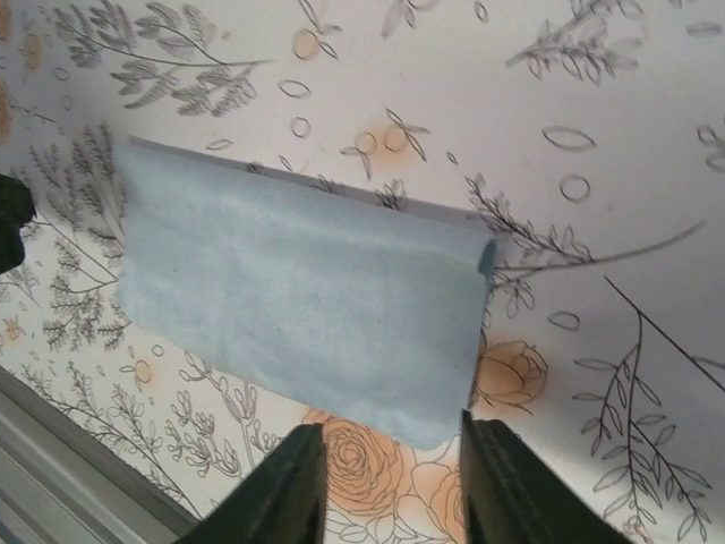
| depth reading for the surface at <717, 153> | 9.3 centimeters |
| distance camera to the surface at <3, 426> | 25.6 centimeters |
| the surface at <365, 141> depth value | 13.3 centimeters |
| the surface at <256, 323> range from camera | 15.9 centimeters |
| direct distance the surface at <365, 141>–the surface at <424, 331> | 5.4 centimeters |
